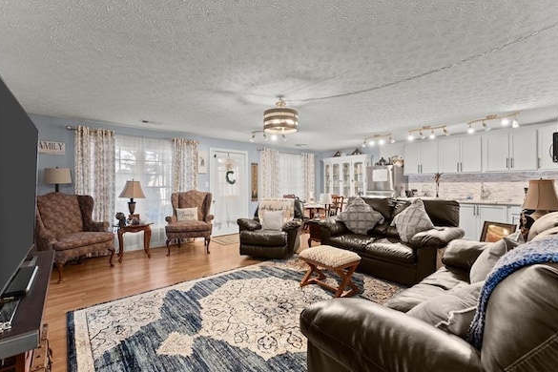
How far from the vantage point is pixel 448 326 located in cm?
94

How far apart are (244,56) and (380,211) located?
9.52 feet

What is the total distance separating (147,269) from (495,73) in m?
4.74

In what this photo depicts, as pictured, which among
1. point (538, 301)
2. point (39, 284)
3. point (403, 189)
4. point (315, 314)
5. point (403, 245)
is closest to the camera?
point (538, 301)

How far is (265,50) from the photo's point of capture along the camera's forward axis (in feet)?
6.83

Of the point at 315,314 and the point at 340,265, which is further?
the point at 340,265

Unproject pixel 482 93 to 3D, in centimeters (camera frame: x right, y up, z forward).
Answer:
(240, 110, 307)

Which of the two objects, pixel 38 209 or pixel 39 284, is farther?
pixel 38 209

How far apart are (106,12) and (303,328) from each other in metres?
2.18

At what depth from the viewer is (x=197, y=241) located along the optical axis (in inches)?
215

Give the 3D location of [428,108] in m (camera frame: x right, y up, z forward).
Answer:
(2.13, 1.11, 3.69)

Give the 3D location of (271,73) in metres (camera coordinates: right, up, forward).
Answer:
(-0.07, 1.09, 2.51)

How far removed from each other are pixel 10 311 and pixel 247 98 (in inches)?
110

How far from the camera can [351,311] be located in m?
1.03

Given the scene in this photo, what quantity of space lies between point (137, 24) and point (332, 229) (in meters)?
3.16

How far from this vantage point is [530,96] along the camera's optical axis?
3.19 m

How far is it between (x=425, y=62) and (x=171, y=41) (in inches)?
85.2

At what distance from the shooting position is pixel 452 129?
504 centimetres

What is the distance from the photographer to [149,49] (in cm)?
209

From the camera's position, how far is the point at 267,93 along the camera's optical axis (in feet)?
9.93

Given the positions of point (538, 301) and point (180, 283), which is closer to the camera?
point (538, 301)

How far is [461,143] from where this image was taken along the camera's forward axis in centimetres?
535

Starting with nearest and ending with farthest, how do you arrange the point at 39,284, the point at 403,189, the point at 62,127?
1. the point at 39,284
2. the point at 62,127
3. the point at 403,189
